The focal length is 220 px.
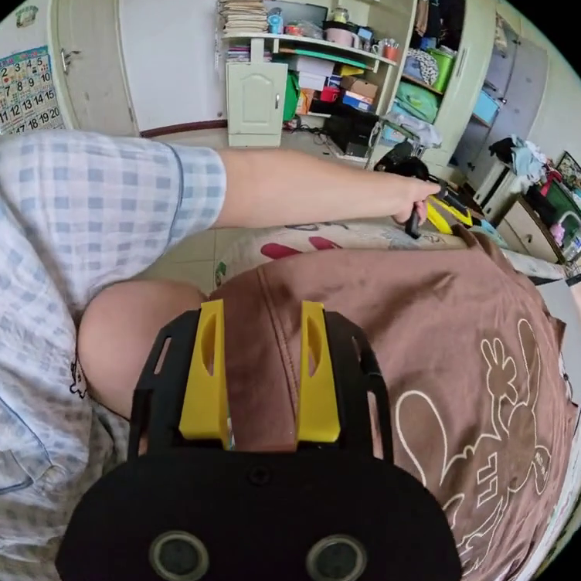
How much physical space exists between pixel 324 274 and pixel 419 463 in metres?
0.186

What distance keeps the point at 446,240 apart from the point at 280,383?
13.81 inches

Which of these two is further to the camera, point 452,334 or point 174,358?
point 452,334

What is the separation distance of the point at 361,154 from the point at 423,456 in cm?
211.7

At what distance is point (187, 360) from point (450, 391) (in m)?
0.219

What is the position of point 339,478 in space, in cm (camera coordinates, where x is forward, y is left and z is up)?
(4.2, -1.4, -4.6)

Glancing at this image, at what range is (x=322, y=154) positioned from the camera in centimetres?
171.7

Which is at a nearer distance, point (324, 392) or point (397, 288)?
point (324, 392)

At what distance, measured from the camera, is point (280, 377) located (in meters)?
0.156

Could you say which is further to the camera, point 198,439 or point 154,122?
point 154,122

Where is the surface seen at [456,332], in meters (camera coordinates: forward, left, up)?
(0.204, -0.187, -0.042)

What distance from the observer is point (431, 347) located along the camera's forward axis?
0.605 feet

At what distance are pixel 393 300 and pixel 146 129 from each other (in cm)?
271.9

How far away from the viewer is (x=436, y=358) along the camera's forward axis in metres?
0.179

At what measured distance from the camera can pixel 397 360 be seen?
169 mm

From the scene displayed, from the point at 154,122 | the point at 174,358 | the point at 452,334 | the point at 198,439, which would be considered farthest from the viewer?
the point at 154,122

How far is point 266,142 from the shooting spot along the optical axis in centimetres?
164.1

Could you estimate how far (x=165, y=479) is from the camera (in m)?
0.035

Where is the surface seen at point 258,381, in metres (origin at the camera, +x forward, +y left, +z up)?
(0.157, 0.023, -0.069)

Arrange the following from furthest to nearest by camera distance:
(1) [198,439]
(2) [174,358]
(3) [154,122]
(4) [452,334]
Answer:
(3) [154,122] → (4) [452,334] → (2) [174,358] → (1) [198,439]

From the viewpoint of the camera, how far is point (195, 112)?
1.671 metres

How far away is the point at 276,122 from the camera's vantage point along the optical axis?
58.79 inches

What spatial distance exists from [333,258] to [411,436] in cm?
17.4
